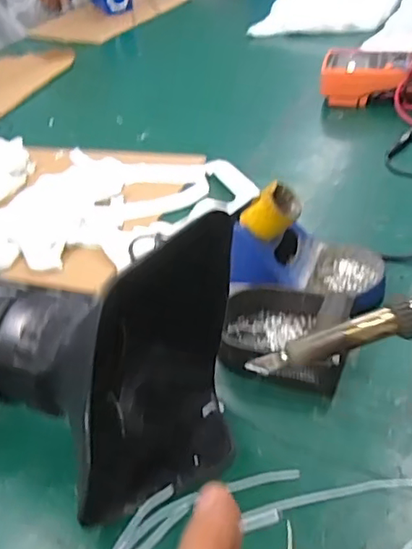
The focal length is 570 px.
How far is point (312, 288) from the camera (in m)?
0.401
